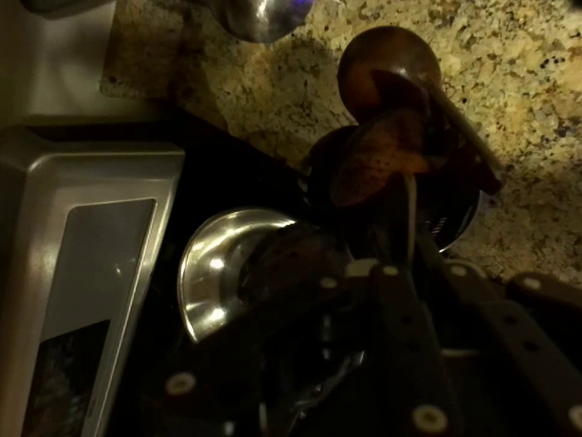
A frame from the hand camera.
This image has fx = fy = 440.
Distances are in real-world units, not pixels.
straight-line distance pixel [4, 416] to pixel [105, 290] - 17.0 cm.
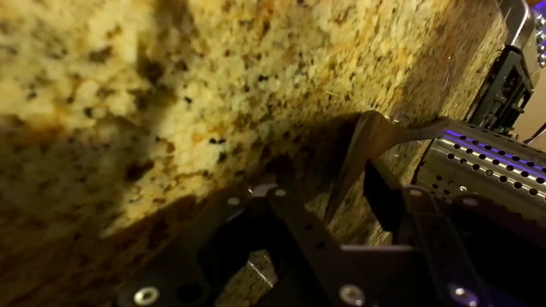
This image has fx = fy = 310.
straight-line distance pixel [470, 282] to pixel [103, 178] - 10.9 cm.
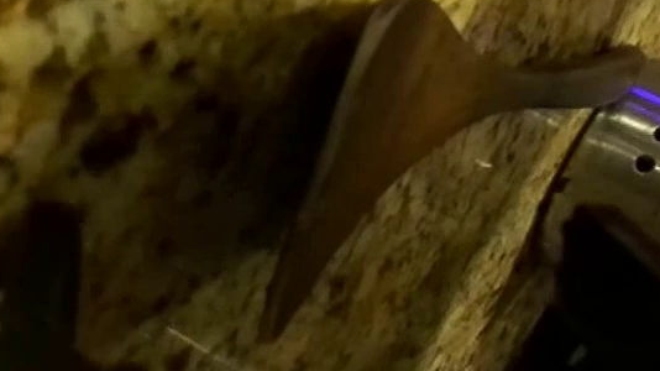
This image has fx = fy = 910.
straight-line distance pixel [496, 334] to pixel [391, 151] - 25.9 cm.
